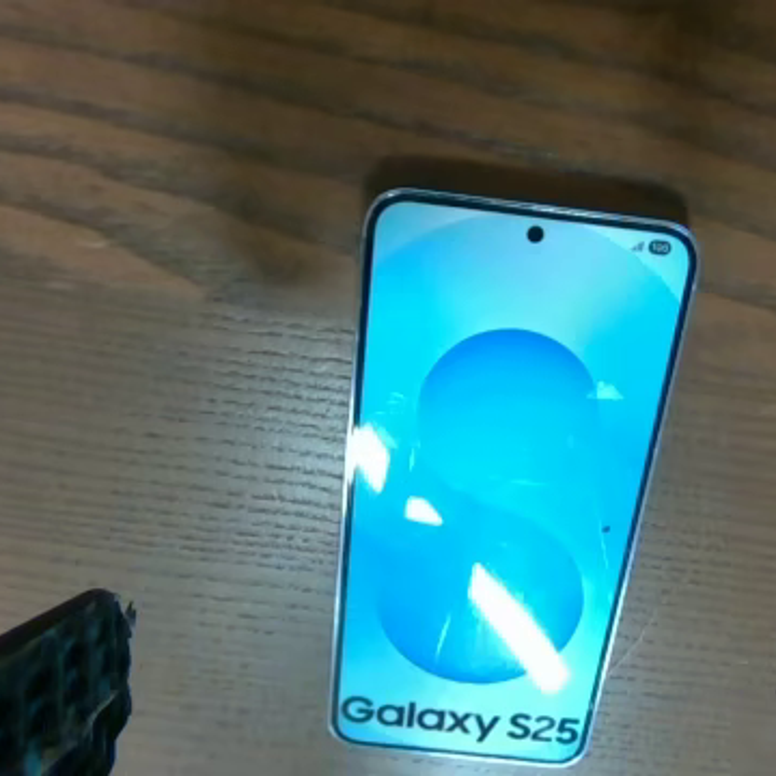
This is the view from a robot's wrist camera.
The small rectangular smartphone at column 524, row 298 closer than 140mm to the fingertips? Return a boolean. true
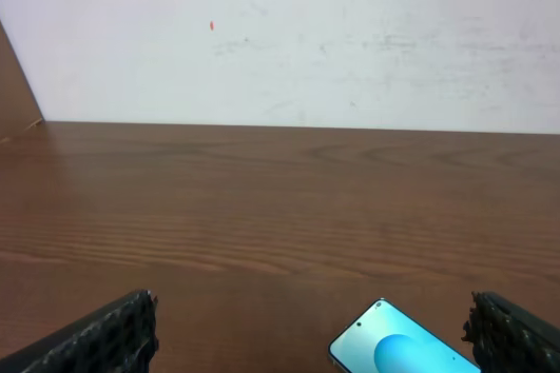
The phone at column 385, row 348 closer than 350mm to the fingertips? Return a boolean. true
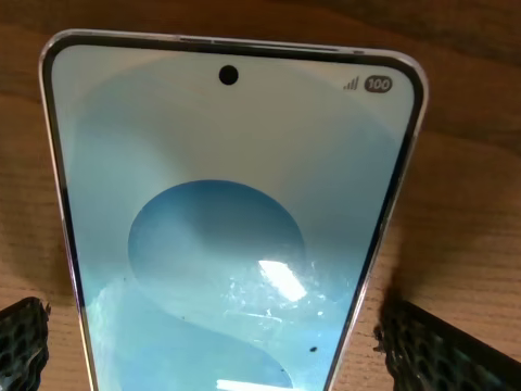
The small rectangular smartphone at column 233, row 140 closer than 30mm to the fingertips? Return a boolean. false
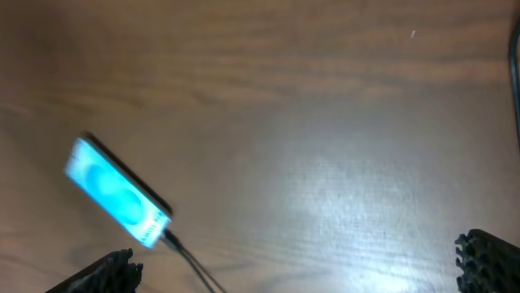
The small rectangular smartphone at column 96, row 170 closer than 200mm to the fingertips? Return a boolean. false
